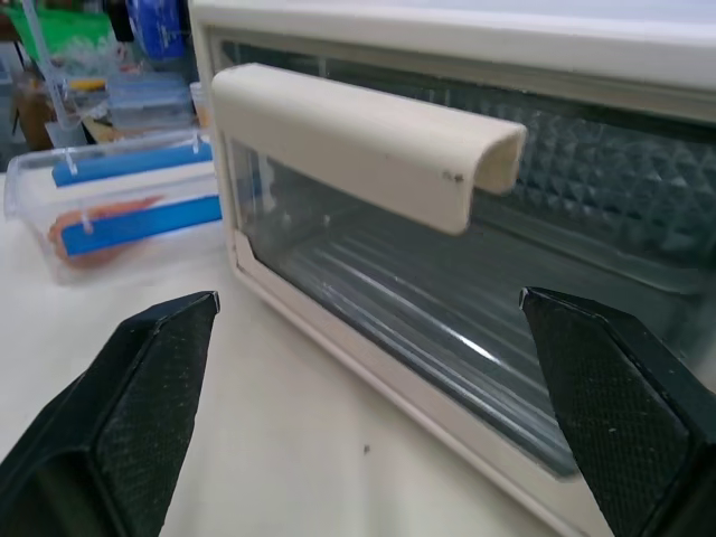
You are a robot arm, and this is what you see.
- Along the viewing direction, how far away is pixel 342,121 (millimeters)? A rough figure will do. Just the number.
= 157
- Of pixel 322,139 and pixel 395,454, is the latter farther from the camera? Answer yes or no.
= Yes.
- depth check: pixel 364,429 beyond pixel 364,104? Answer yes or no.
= Yes.
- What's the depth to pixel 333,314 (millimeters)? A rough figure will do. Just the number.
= 254
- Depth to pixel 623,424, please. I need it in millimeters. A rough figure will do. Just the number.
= 67
